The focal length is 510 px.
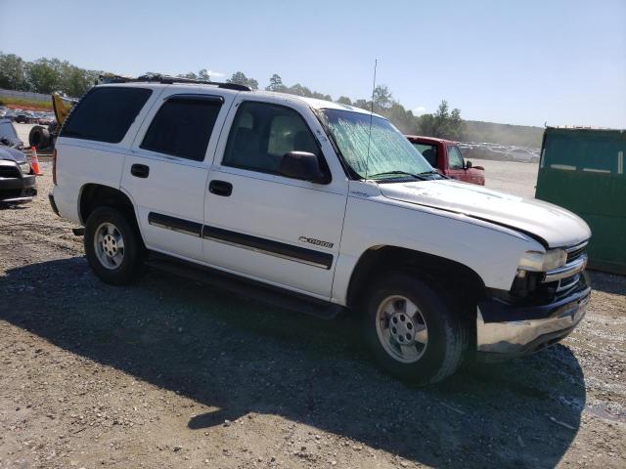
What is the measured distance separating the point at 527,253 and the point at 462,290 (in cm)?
59

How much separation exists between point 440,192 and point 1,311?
13.2ft

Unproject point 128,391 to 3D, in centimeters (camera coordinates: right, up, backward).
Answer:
(-125, -106, -343)

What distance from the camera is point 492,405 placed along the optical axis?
11.7 ft

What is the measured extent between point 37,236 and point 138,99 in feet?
10.4

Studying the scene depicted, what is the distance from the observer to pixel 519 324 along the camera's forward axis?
320 cm

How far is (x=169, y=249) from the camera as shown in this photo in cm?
484

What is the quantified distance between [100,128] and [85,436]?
11.1 ft

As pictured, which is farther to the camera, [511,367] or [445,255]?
[511,367]

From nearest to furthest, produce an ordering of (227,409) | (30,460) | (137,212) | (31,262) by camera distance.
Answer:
1. (30,460)
2. (227,409)
3. (137,212)
4. (31,262)

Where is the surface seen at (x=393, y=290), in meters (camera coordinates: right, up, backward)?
(0.58, -0.40, -3.63)

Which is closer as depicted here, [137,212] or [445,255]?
[445,255]

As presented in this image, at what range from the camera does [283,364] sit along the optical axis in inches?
154

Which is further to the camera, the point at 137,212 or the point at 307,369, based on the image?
the point at 137,212

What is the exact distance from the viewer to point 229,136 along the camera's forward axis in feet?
14.4

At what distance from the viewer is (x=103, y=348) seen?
4020 millimetres

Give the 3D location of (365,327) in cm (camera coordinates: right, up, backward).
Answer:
(40, -71, -387)

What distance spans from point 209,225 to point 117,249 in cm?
142

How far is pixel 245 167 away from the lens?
167 inches

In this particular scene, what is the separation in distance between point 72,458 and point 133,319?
193 cm

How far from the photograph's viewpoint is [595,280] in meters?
7.32

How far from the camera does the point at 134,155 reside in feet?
16.0

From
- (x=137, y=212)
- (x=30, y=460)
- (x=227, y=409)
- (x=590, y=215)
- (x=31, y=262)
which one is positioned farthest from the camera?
(x=590, y=215)
